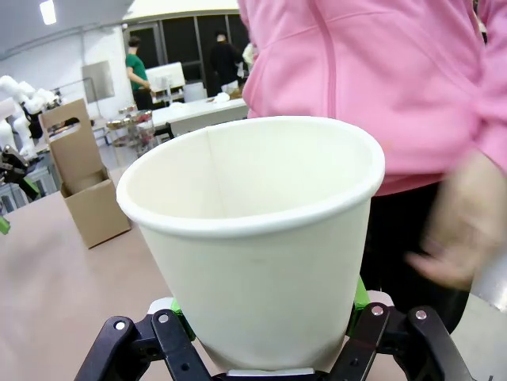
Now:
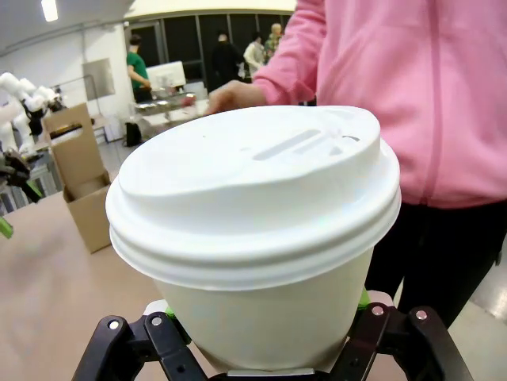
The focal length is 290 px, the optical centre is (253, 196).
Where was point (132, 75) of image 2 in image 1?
[131, 76]
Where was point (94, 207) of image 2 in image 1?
[92, 201]
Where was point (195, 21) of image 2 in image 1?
[193, 22]
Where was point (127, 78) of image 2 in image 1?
[126, 80]
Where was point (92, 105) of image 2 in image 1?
[91, 108]
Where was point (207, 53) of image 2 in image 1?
[205, 54]
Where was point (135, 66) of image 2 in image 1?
[135, 67]
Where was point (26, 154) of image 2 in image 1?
[27, 157]
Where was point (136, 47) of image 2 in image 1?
[135, 48]
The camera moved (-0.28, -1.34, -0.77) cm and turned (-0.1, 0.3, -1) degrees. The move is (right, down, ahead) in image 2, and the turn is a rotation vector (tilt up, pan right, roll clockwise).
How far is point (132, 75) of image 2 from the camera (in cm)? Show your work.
Same point in image 1: (131, 76)
Lens distortion: too large to triangulate
Depth ≈ 364.8 cm
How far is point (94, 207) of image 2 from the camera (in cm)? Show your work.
Same point in image 1: (92, 201)
Lens distortion: too large to triangulate
Depth ≈ 40.1 cm
